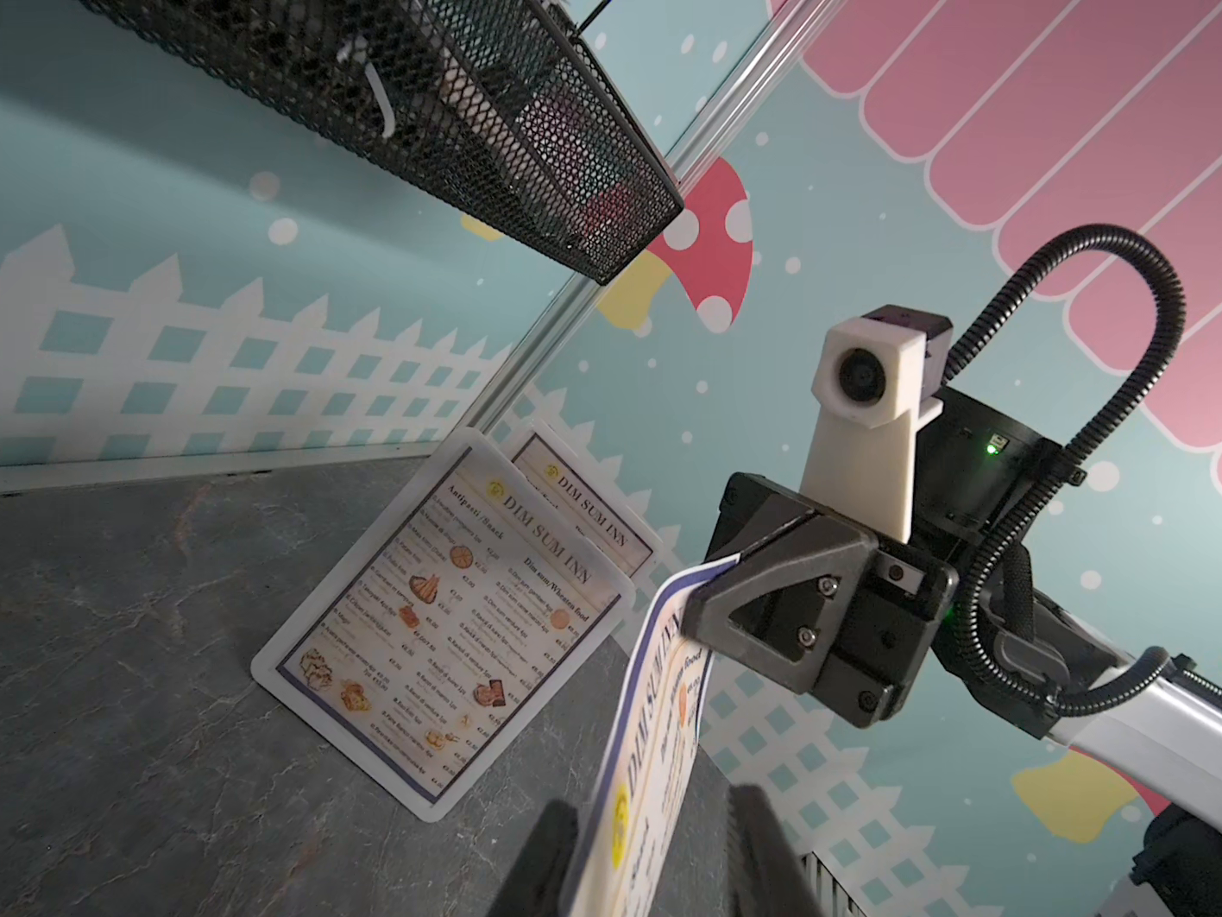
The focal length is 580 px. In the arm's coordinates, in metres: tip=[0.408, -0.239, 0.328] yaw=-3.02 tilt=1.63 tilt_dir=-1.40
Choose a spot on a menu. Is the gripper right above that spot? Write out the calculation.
Menu: at (427, 656)
Spot straight below the gripper: below the picture
Gap right in the picture ~ -0.002 m
Gap up in the picture ~ 0.268 m
Picture right, in the arm's axes = (cos(yaw), sin(yaw)) = (cos(-3.02), sin(-3.02)) = (-0.993, -0.121)
Picture up, in the arm's axes = (-sin(yaw), cos(yaw)) = (0.121, -0.993)
Move = gap right * picture right + gap up * picture up = -0.002 * (-0.993, -0.121) + 0.268 * (0.121, -0.993) = (0.034, -0.266) m
Goal = tip + move = (0.408, -0.239) + (0.034, -0.266) = (0.442, -0.505) m
Length of the move = sqrt(0.034**2 + (-0.266)**2) = 0.268 m
Lined up (within 0.02 m)? 0.268 >= 0.02, so no
